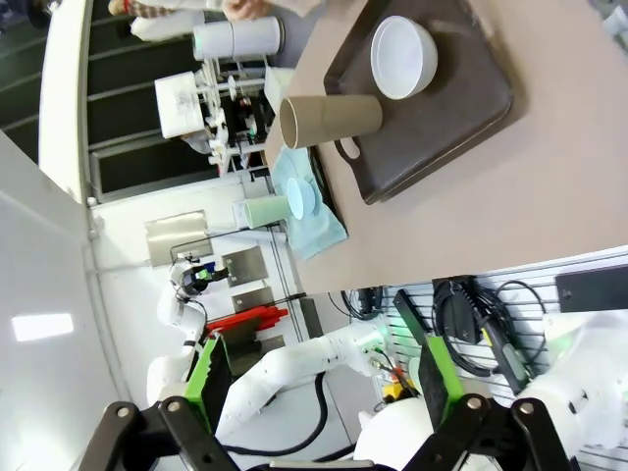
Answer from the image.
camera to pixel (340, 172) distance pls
About 78.4cm
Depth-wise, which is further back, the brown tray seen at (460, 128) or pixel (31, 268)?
Pixel (31, 268)
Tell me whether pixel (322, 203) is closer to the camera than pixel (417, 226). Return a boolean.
False
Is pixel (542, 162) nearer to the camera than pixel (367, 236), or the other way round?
Pixel (542, 162)
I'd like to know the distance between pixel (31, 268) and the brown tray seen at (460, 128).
About 307.7cm
